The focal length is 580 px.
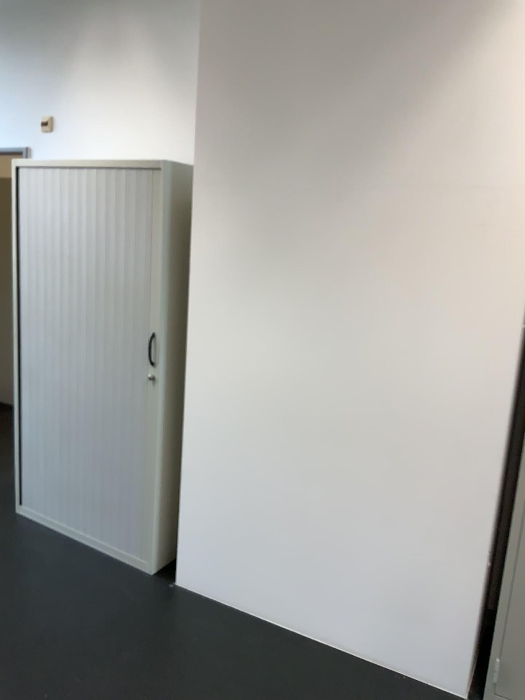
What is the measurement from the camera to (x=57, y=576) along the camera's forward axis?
8.75 feet

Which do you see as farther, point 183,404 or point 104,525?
point 104,525

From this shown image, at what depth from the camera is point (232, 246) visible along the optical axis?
2.37 metres

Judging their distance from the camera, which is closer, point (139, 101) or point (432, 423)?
point (432, 423)

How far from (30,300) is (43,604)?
147cm

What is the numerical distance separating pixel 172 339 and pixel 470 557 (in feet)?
4.80

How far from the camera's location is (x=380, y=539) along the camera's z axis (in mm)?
2229

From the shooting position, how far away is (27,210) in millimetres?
2967

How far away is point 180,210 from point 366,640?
1890mm

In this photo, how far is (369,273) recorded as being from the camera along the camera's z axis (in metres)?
2.11

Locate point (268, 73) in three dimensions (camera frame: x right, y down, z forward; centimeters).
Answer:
(2, -101, 219)

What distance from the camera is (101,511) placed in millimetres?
2934

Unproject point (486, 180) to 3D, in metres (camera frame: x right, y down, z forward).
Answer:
(0.73, -0.52, 1.88)

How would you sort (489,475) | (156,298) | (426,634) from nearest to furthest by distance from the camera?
(489,475), (426,634), (156,298)

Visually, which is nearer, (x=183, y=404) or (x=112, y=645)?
(x=112, y=645)

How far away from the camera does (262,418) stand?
2408 mm

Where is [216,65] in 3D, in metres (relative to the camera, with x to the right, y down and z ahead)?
(-0.18, -1.08, 2.29)

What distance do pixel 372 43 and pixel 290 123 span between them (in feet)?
1.26

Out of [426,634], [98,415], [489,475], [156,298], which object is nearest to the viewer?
[489,475]

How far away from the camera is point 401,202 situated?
2.02 metres

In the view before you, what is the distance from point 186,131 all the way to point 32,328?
1289 mm

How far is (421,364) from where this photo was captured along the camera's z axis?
2.07 meters

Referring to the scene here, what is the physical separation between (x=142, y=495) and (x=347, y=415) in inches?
44.4
